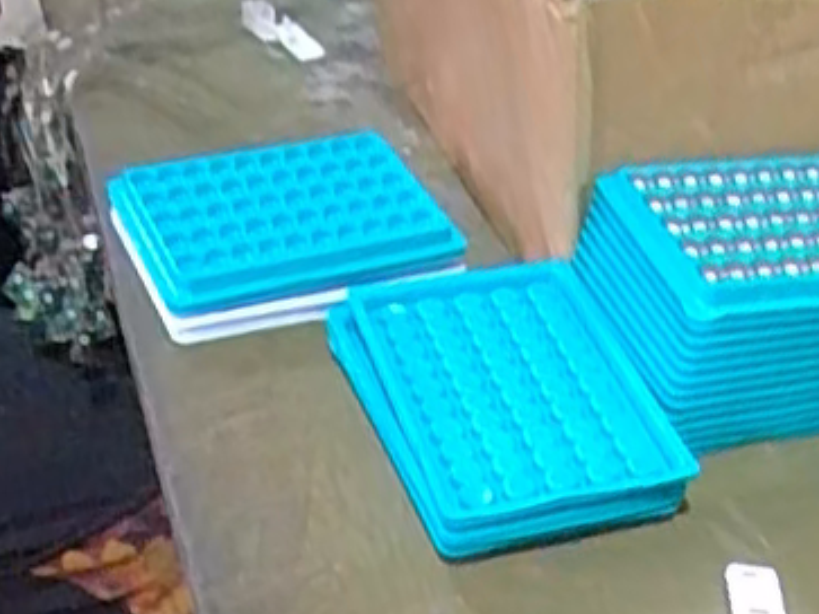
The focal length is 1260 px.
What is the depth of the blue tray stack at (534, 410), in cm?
47.8
